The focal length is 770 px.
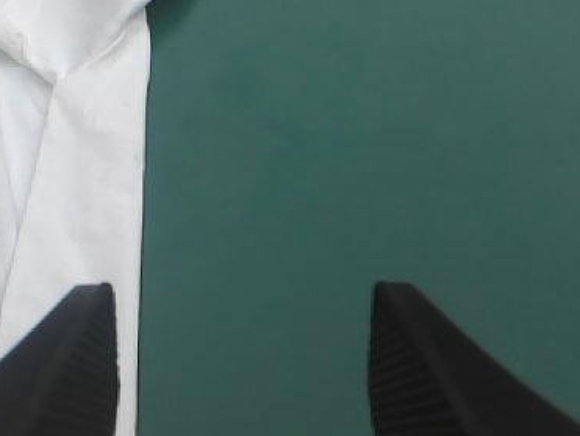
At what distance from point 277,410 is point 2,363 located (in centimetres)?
28.8

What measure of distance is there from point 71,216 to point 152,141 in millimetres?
69

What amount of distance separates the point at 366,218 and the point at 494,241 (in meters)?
0.07

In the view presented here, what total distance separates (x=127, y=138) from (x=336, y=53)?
152mm

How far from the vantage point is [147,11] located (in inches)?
20.60

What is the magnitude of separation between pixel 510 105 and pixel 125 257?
25.4 cm

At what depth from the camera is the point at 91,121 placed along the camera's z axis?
0.46m

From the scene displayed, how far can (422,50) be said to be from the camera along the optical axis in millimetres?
514

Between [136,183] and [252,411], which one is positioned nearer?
[252,411]

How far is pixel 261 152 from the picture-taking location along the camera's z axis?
1.501 feet

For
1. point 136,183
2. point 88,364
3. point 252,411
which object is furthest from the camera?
point 136,183

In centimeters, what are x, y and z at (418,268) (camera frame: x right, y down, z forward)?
(6.7, 2.6, 41.8)

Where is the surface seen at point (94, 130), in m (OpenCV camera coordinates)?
(-0.118, -0.053, 0.458)

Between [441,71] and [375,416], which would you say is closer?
[375,416]

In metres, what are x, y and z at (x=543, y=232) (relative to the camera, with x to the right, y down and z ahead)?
(0.136, 0.007, 0.435)

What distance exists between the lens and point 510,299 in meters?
0.41

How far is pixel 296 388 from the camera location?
14.84 inches

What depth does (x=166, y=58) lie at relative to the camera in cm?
49.8

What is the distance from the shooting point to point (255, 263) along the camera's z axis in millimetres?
414

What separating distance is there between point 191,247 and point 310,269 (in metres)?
0.07

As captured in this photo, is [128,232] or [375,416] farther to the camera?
[128,232]

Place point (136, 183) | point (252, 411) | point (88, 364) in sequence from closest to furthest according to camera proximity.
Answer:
1. point (88, 364)
2. point (252, 411)
3. point (136, 183)

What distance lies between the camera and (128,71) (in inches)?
19.23
